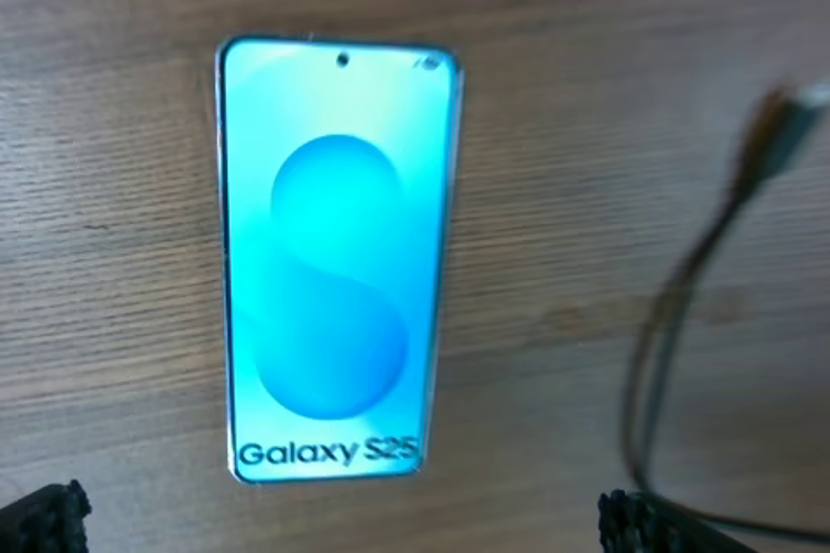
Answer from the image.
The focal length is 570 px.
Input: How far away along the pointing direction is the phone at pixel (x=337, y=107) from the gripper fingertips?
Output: 4.1 in.
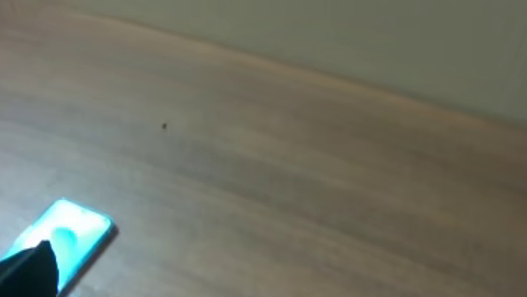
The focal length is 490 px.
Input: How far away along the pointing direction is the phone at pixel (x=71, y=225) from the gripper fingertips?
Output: 11.5 in.
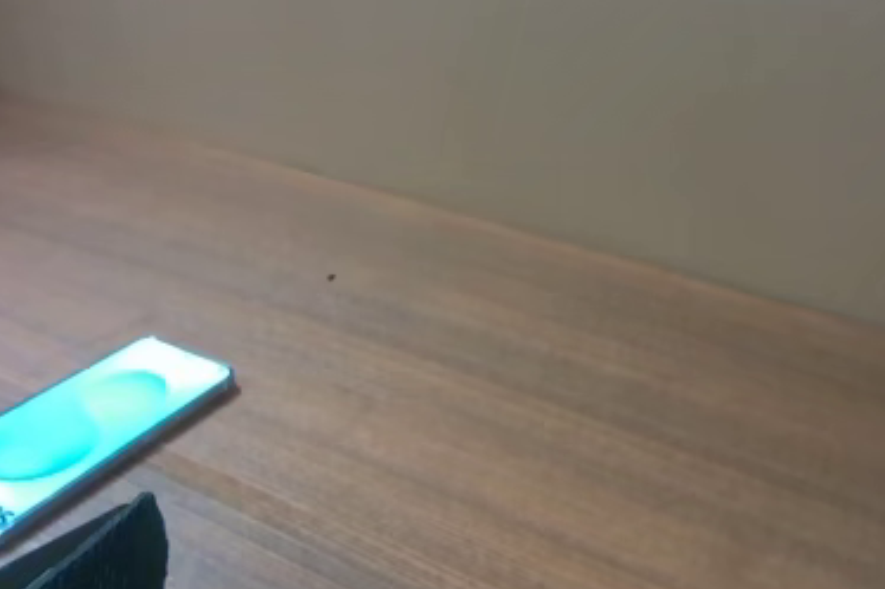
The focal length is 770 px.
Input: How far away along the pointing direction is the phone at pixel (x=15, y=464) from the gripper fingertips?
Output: 7.8 in.
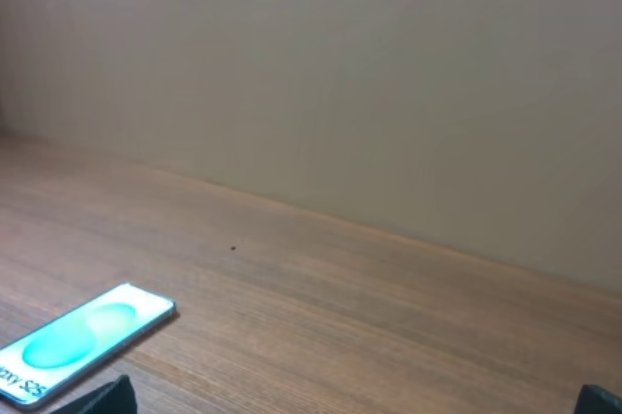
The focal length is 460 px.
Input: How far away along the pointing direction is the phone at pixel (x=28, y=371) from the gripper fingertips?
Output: 7.2 in.
